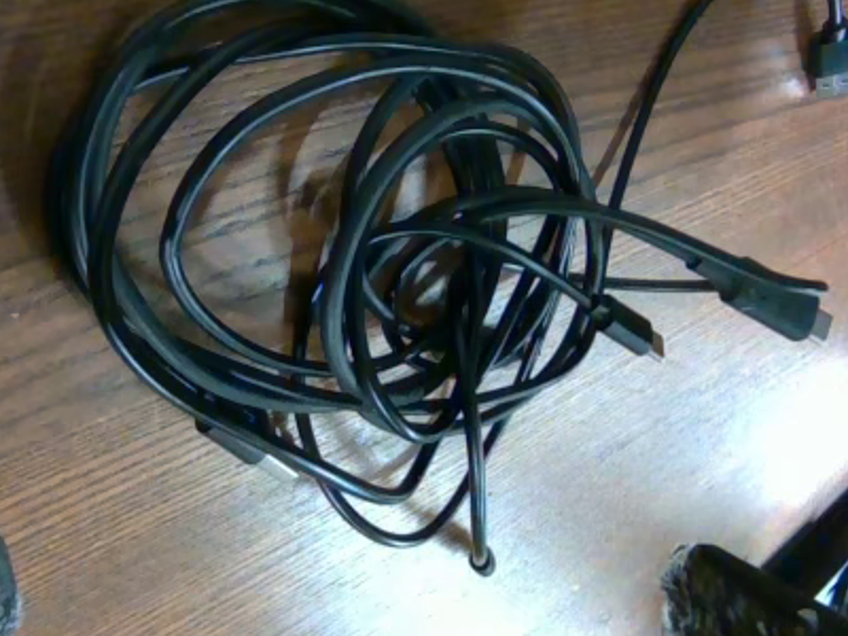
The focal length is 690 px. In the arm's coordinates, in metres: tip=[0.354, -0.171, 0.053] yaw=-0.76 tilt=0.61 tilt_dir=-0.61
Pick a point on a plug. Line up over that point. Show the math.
Plug: pixel (836, 47)
Spot straight below the gripper: (193, 413)
Error right in the image: about 0.251 m
Error up in the image: about 0.074 m
Image right, in the arm's axes = (cos(yaw), sin(yaw)) = (cos(-0.76), sin(-0.76)) = (0.725, -0.689)
Image up, in the arm's axes = (-sin(yaw), cos(yaw)) = (0.689, 0.725)
Move = error right * image right + error up * image up = 0.251 * (0.725, -0.689) + 0.074 * (0.689, 0.725) = (0.233, -0.119) m
New position = tip + move = (0.354, -0.171) + (0.233, -0.119) = (0.587, -0.290) m
Distance to move = sqrt(0.233^2 + (-0.119)^2) = 0.262 m
Lined up before moving (within 0.02 m)? 0.262 >= 0.02, so no
